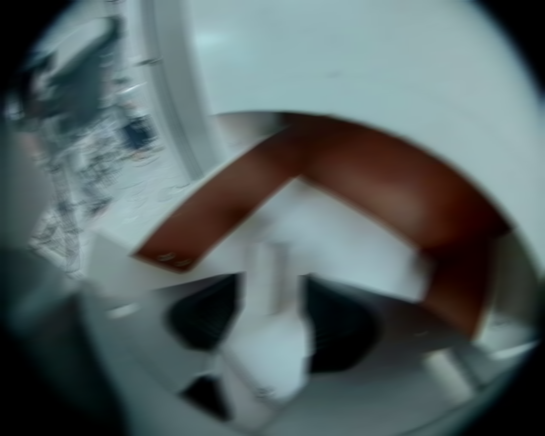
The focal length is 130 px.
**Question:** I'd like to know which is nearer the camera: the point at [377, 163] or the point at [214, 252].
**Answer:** the point at [377, 163]

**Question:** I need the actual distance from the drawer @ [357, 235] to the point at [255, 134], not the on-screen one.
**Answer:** approx. 212 millimeters

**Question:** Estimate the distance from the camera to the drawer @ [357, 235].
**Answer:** approx. 176 millimeters

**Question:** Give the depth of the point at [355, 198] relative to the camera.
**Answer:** approx. 187 millimeters

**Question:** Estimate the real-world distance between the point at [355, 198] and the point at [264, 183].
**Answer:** approx. 151 millimeters

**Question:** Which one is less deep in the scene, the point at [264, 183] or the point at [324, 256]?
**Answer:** the point at [324, 256]

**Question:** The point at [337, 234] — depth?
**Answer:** approx. 183 millimeters

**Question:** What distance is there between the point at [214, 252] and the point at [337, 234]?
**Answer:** approx. 200 millimeters

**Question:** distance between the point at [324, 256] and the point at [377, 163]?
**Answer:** approx. 140 millimeters

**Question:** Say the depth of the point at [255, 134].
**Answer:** approx. 161 millimeters

